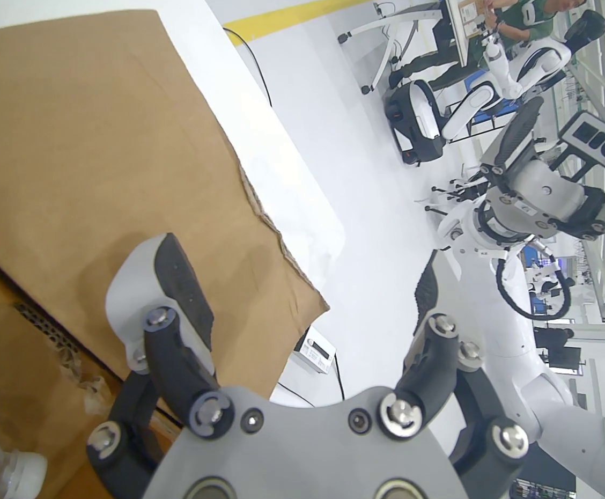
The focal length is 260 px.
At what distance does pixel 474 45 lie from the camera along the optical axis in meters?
1.577

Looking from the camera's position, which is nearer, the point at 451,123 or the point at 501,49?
the point at 501,49

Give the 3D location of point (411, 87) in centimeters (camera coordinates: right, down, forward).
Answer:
(89.9, -134.0, 200.8)

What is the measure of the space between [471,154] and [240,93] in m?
4.953

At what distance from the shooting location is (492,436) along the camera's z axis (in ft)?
0.204

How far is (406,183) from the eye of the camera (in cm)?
228.7

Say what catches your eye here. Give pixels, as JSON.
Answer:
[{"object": "clear plastic bottle", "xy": [7, 468]}]

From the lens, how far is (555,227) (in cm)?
21.9

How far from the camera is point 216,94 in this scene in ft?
1.062

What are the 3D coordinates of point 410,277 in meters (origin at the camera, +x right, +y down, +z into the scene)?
(0.885, 0.227, 2.093)

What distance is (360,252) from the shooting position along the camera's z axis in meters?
1.631

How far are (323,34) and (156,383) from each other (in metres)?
2.098

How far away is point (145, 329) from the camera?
74 mm

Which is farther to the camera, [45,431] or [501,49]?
[501,49]

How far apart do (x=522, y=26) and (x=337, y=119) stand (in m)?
1.448

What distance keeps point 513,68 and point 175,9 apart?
7.605 ft

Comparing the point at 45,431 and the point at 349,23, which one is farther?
the point at 349,23

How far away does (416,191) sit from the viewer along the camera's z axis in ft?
8.088
